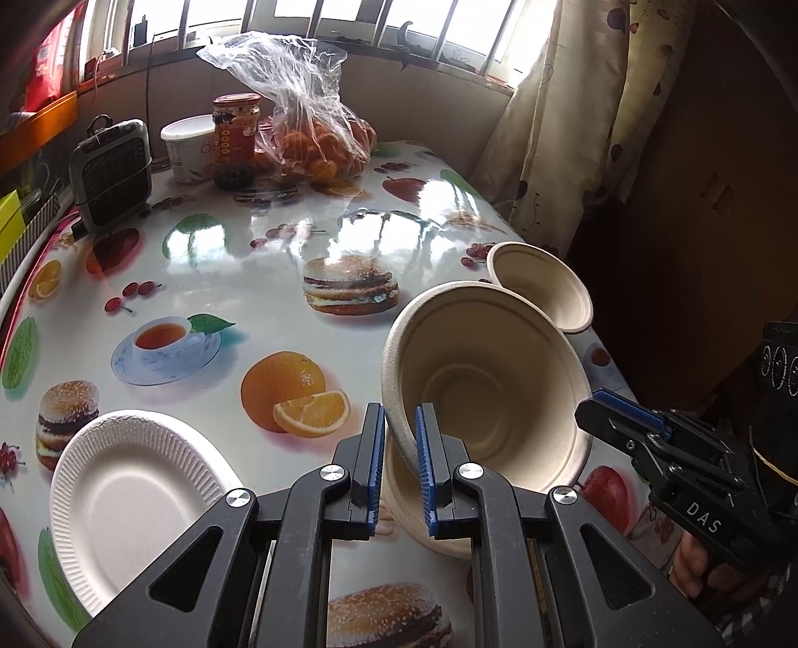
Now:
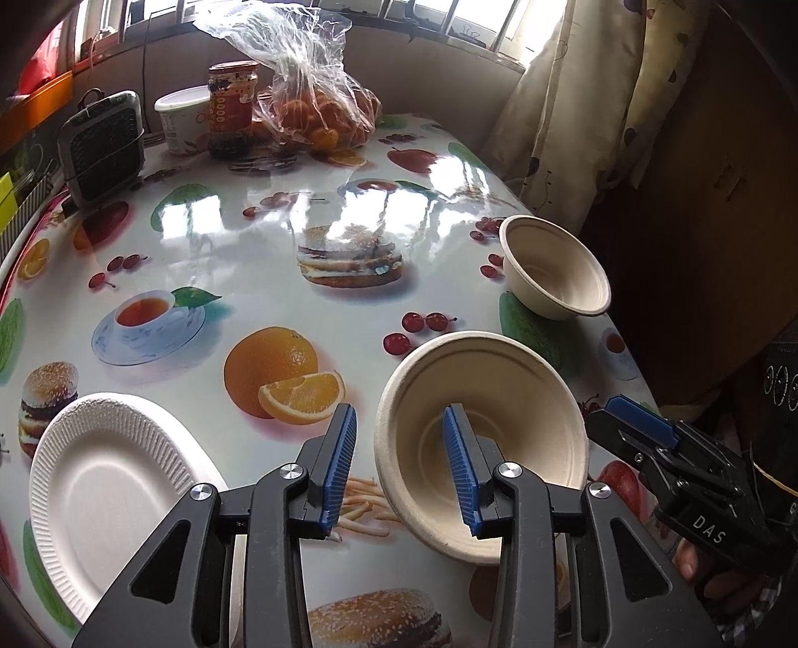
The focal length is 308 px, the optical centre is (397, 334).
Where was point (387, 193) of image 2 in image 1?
[382, 222]
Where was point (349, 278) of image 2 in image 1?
[351, 306]
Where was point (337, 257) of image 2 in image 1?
[340, 287]
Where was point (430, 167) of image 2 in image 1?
[423, 196]
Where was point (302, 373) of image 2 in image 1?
[312, 392]
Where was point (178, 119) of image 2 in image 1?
[184, 149]
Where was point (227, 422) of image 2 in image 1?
[245, 436]
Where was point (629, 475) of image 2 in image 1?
[616, 478]
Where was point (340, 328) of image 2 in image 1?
[344, 352]
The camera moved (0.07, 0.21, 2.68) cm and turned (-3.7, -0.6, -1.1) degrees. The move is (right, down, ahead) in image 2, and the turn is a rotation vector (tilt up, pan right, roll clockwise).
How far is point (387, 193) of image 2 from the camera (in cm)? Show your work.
In image 1: (382, 222)
Lens distortion: too large to triangulate
Estimated depth ≈ 33.4 cm
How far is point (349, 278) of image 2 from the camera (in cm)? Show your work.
In image 1: (351, 306)
Lens distortion: small
With the camera's turn undone = (351, 306) rotated by (3.7, 0.6, 1.1) degrees = (355, 285)
Disparity in y = 285 − 278 = 7 px, too small to triangulate
Estimated depth ≈ 24.7 cm
